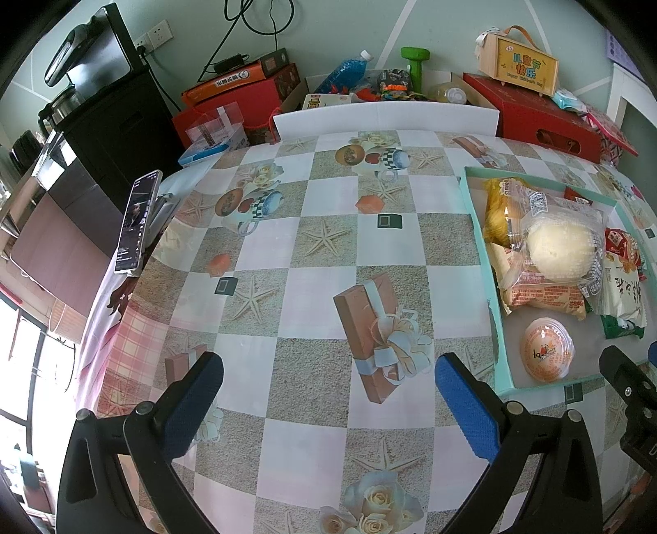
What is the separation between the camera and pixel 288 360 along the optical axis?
191mm

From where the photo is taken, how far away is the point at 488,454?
50 mm

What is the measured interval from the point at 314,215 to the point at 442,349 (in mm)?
186

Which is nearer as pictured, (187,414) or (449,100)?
(187,414)

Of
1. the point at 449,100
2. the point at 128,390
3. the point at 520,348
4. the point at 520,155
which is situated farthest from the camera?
the point at 449,100

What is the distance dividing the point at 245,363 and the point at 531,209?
0.821 feet

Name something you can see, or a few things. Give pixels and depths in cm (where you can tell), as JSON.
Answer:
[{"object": "stand", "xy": [157, 213], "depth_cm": 33.8}, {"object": "jelly cup", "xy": [546, 349]}, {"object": "shallow teal tray", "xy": [478, 230], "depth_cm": 18.6}, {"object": "pale bun", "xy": [563, 247]}, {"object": "white board", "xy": [386, 117], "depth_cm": 35.6}]

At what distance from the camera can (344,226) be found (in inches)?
9.89

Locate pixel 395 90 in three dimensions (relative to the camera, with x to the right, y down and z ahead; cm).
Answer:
(16.0, -45.3, 45.5)

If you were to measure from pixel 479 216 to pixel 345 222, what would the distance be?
144 mm

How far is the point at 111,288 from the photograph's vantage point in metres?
0.281

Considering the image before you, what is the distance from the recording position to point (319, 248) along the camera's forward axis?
24.1 cm

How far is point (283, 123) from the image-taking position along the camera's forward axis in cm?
38.8

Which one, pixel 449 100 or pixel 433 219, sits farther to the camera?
pixel 449 100

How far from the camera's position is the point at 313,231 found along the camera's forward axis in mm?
255

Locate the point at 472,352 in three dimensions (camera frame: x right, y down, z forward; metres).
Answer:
(0.110, 0.053, 0.164)

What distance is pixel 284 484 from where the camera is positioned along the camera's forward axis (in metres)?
0.138
